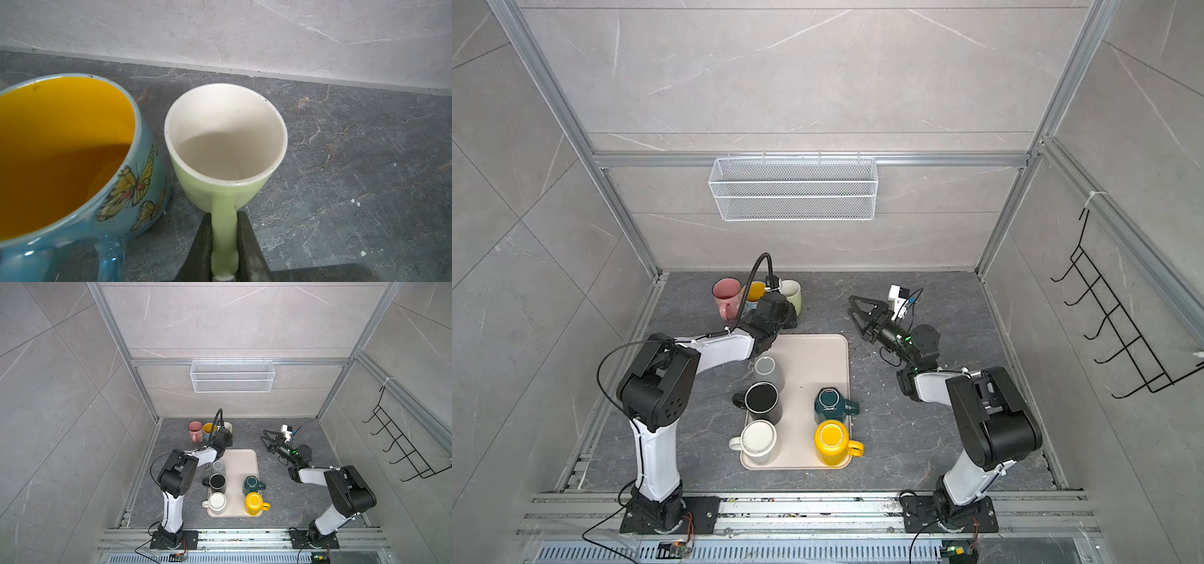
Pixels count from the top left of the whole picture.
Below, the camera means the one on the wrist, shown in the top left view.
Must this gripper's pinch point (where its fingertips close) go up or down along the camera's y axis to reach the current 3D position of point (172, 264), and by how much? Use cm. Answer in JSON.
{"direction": "down", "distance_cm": 6.5}

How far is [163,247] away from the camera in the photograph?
0.508ft

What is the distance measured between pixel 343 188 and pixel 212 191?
0.212 meters

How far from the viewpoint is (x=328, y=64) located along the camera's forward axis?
33.0 centimetres

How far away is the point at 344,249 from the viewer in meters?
0.177

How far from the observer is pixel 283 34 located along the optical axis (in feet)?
0.907

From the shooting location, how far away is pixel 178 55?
0.298 metres

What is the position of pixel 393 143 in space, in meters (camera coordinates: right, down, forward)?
(0.284, 0.017, 0.268)

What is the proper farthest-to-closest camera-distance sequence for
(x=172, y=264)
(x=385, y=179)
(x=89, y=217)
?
(x=385, y=179), (x=172, y=264), (x=89, y=217)

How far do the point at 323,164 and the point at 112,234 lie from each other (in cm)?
24.9

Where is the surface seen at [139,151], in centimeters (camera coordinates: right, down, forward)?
(-4.7, 0.9, 8.5)

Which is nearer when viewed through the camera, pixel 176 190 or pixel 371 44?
pixel 176 190

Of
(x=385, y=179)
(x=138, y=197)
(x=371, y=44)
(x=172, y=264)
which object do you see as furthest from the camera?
(x=371, y=44)

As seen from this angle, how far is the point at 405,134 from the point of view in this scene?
0.283 m

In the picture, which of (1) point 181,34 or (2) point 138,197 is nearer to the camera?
(2) point 138,197

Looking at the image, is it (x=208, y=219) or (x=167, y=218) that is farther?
(x=167, y=218)

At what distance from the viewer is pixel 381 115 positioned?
0.299m

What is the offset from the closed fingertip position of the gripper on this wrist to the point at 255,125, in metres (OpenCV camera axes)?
(0.026, -0.058, 0.038)

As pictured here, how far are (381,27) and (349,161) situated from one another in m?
0.232

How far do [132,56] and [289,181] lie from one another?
0.334m

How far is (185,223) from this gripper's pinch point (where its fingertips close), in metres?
0.093

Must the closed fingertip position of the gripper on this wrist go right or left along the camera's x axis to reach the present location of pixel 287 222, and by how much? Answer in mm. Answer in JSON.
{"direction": "right", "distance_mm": 72}

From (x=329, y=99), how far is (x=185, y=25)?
285mm

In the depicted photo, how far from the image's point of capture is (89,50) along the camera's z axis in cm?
28.2

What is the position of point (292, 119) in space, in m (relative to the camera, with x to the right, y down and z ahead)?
(0.110, -0.022, 0.261)

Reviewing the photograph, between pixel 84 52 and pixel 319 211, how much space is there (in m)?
0.444

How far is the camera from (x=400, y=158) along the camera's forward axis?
0.832ft
